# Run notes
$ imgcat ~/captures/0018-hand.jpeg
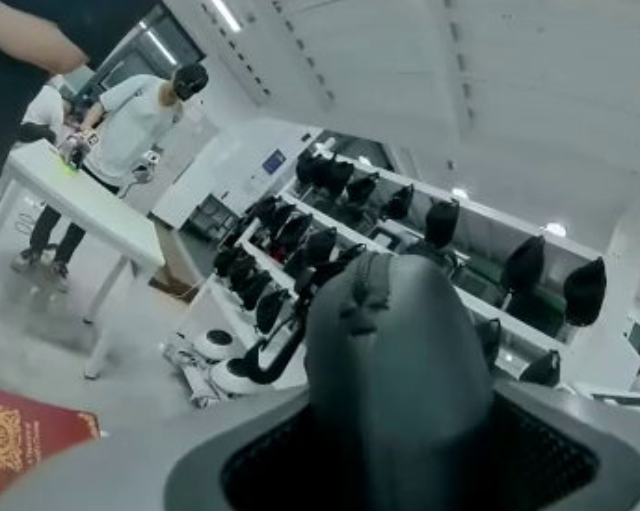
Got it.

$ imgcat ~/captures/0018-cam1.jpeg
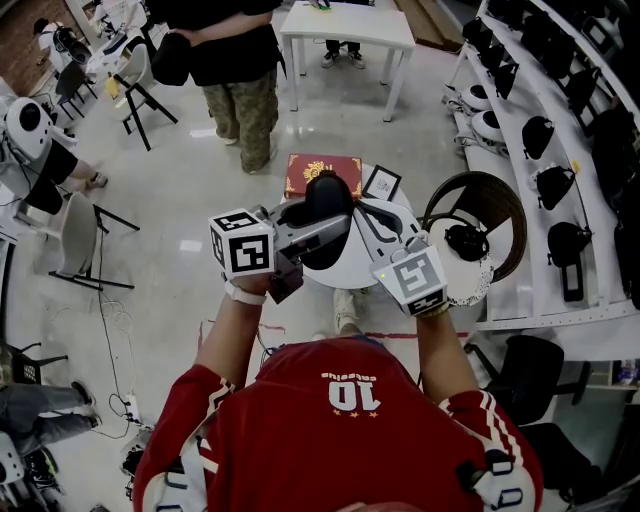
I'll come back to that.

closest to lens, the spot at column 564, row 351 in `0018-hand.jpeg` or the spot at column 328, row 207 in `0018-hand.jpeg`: The spot at column 564, row 351 in `0018-hand.jpeg`.
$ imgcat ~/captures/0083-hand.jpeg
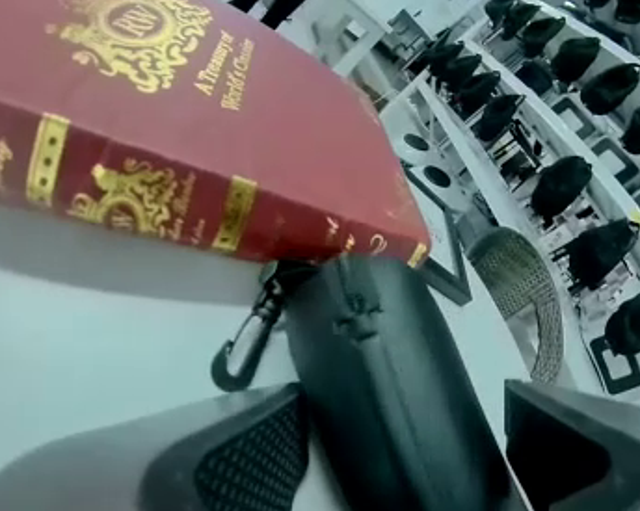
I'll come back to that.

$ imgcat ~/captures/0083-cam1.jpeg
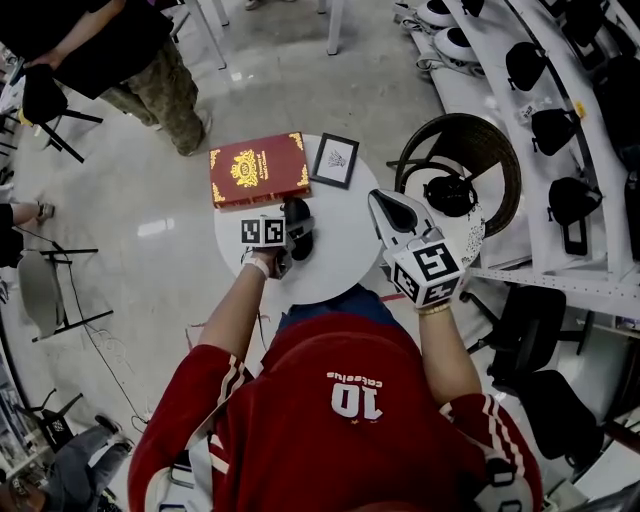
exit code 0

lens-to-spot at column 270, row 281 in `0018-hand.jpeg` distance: 1.68m.
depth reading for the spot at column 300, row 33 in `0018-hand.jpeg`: 2.60m.
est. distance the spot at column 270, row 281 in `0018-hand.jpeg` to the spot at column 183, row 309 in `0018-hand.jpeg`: 1.69m.
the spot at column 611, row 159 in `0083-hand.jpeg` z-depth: 0.70m.
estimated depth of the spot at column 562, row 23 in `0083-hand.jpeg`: 0.70m.
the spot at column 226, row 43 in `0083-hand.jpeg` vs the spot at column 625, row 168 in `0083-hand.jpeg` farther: The spot at column 625, row 168 in `0083-hand.jpeg`.
